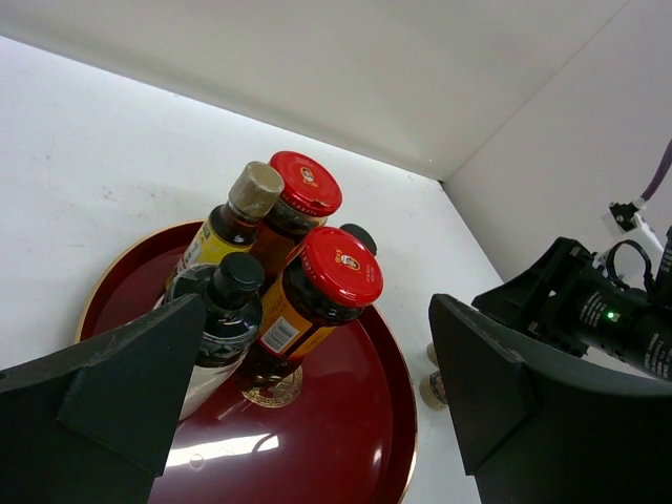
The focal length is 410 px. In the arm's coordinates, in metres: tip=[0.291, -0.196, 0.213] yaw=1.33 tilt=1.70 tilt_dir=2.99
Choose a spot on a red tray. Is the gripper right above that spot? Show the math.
Red tray: pixel (339, 445)
Spot straight below the gripper: (149, 477)
Gap right in the picture: about 0.146 m
Gap up in the picture: about 0.054 m
Picture right, in the arm's axes = (cos(yaw), sin(yaw)) = (cos(1.33), sin(1.33)) = (0.238, 0.971)
Picture up, in the arm's axes = (-sin(yaw), cos(yaw)) = (-0.971, 0.238)
Move = gap right * picture right + gap up * picture up = 0.146 * (0.238, 0.971) + 0.054 * (-0.971, 0.238) = (-0.018, 0.155) m
Goal = tip + move = (0.291, -0.196) + (-0.018, 0.155) = (0.273, -0.041) m
Length of the move = sqrt((-0.018)^2 + 0.155^2) = 0.156 m
Lined up (within 0.02 m)? 0.156 >= 0.02, so no
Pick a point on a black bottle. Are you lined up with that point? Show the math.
Black bottle: pixel (227, 286)
Spot straight below the gripper: (149, 477)
Gap right in the picture: about -0.018 m (as if seen from straight overhead; perspective puts the point's pixel right of the landing spot)
Gap up in the picture: about 0.045 m
Picture right, in the arm's axes = (cos(yaw), sin(yaw)) = (cos(1.33), sin(1.33)) = (0.238, 0.971)
Picture up, in the arm's axes = (-sin(yaw), cos(yaw)) = (-0.971, 0.238)
Move = gap right * picture right + gap up * picture up = -0.018 * (0.238, 0.971) + 0.045 * (-0.971, 0.238) = (-0.048, -0.007) m
Goal = tip + move = (0.291, -0.196) + (-0.048, -0.007) = (0.243, -0.203) m
Length of the move = sqrt((-0.048)^2 + (-0.007)^2) = 0.049 m
Lined up (within 0.02 m)? 0.049 >= 0.02, so no
